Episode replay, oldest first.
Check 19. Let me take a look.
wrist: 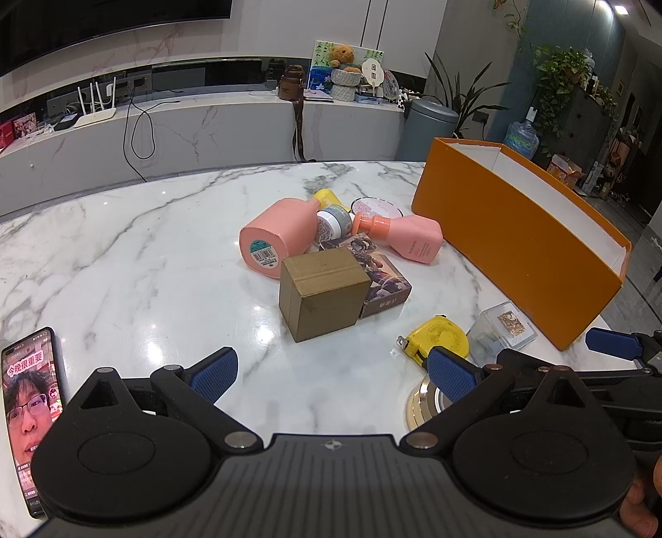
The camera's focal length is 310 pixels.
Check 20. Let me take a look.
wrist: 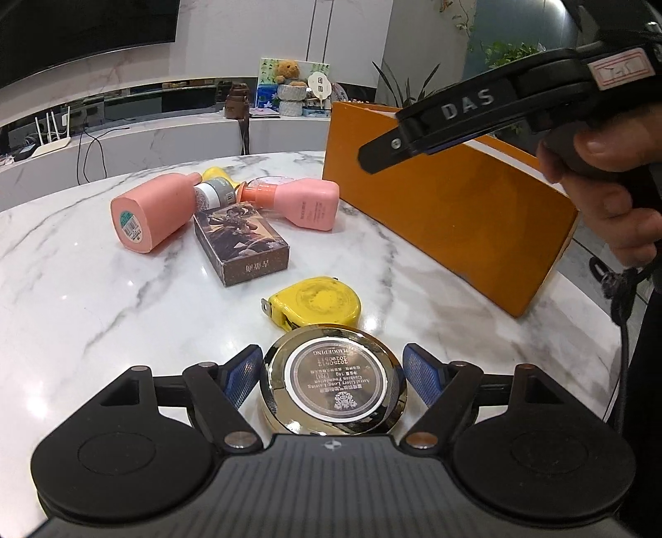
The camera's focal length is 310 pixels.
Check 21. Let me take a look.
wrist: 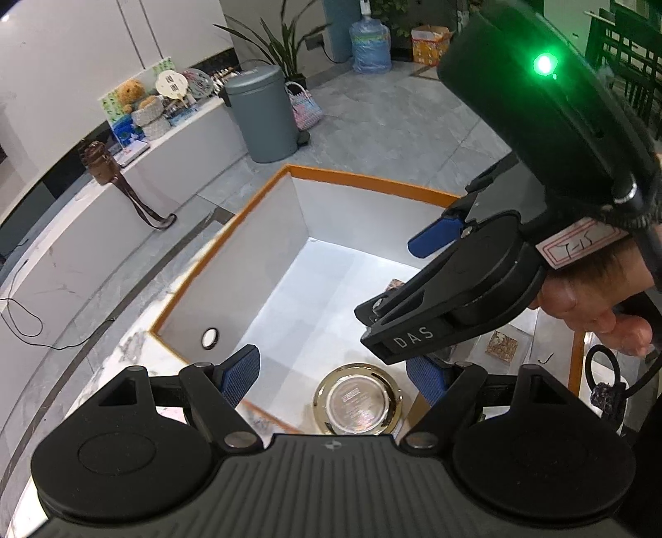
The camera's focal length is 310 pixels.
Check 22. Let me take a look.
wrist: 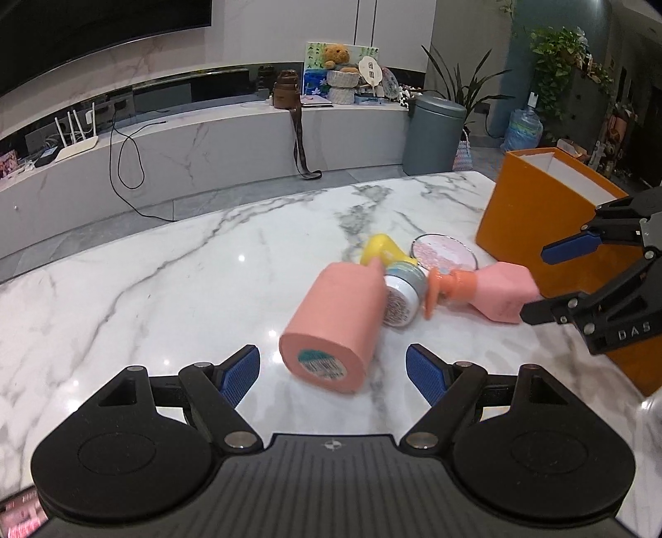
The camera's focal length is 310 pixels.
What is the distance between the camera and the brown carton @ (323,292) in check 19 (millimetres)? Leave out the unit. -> 215
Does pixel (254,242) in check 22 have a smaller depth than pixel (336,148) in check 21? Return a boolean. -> true
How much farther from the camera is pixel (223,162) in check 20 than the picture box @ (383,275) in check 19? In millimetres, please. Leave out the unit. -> 147
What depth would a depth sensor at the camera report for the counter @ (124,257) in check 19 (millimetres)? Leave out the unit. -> 279
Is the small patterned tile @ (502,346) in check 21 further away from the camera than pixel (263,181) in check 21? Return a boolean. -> false
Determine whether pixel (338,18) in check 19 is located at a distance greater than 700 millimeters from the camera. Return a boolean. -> true
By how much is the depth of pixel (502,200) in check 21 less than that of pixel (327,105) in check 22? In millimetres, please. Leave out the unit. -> 1073
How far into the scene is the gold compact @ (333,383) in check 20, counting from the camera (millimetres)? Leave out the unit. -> 121
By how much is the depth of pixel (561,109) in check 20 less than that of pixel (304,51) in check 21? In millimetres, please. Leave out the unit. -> 1471
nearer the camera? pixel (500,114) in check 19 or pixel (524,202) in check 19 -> pixel (524,202) in check 19
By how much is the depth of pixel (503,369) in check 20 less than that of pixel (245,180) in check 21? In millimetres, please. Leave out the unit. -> 1030
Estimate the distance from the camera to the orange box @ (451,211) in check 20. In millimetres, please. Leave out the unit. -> 260
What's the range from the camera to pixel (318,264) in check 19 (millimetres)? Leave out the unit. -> 233
